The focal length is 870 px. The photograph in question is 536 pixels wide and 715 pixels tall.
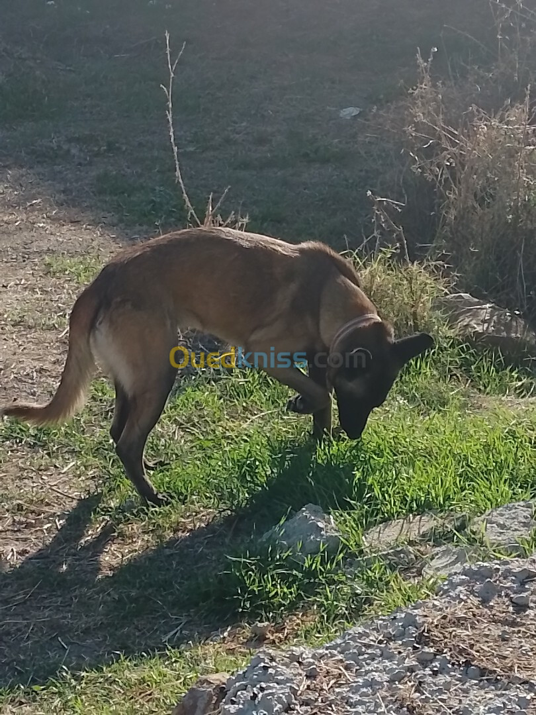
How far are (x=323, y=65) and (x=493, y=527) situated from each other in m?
9.90

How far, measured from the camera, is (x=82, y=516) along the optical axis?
14.4ft

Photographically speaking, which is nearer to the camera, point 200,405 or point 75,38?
point 200,405

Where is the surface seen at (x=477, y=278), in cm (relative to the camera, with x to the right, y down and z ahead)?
(162, -61, 676)

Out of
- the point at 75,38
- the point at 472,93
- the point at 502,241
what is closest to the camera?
the point at 502,241

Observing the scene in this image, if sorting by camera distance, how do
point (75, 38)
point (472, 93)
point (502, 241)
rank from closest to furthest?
point (502, 241) < point (472, 93) < point (75, 38)

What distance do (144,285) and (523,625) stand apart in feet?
8.03

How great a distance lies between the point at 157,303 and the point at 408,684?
239cm

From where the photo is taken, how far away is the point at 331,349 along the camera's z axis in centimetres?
472

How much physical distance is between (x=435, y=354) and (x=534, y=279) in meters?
1.34

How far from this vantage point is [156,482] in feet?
15.1

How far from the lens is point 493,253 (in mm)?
6652

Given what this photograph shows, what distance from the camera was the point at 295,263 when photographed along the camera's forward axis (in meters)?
4.81

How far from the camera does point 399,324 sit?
608 cm

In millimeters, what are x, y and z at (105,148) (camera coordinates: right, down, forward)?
(-1782, -2290, 9570)

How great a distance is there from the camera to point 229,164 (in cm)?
917

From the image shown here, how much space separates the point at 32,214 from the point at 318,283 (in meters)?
4.24

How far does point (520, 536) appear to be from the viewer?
3.58 metres

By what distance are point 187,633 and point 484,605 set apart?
1.27 m

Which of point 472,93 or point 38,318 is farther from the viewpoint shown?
point 472,93

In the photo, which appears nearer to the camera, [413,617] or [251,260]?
[413,617]

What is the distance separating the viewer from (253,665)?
2689 millimetres

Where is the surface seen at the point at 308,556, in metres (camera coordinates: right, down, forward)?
(0.17, 0.85, 3.75)
